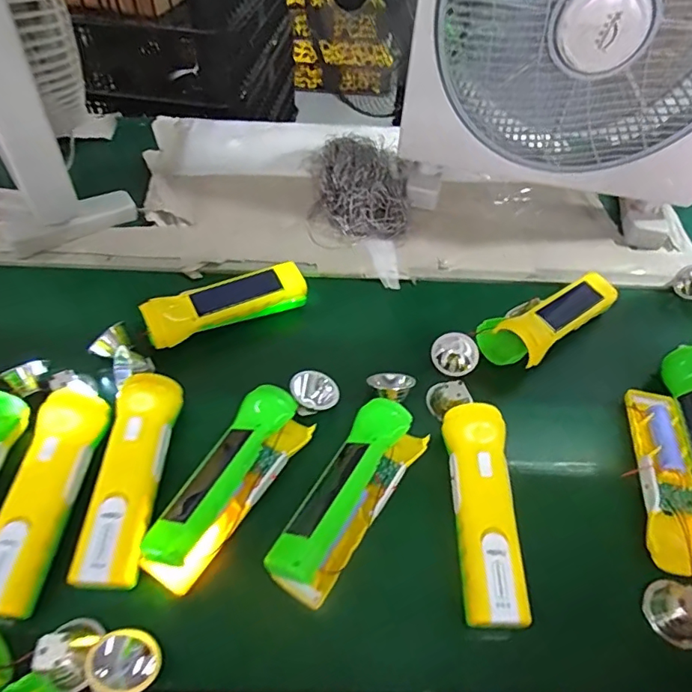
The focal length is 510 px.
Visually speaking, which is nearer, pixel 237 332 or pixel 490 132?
pixel 237 332

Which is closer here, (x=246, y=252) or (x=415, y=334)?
(x=415, y=334)

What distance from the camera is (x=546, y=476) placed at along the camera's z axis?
1.458ft

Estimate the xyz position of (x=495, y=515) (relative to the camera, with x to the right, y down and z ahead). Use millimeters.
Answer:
(111, 127, 380)

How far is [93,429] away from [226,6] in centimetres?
79.1

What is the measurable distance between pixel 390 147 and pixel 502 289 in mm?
282

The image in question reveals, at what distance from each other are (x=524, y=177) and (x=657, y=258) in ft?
0.62

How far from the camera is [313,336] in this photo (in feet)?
1.79

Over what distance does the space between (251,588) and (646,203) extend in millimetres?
625

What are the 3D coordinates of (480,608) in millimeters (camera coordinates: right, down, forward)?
(92, 180, 349)

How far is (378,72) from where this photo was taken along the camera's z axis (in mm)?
2278

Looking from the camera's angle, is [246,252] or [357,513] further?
[246,252]

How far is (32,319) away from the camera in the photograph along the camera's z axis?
572 millimetres

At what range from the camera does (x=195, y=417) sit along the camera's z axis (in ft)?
1.52

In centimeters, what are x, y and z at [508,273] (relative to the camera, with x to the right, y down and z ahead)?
(19.4, -8.6, 60.6)

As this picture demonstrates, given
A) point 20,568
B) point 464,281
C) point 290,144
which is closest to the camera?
point 20,568

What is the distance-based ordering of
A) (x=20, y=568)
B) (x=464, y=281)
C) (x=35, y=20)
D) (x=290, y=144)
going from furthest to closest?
(x=290, y=144) → (x=464, y=281) → (x=35, y=20) → (x=20, y=568)

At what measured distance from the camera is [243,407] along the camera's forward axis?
444 mm

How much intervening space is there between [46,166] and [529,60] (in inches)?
22.48

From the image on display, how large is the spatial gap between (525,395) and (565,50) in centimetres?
34.6

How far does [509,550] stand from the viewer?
36.7 cm

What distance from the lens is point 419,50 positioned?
0.57 m

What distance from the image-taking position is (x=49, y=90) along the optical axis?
53.9cm
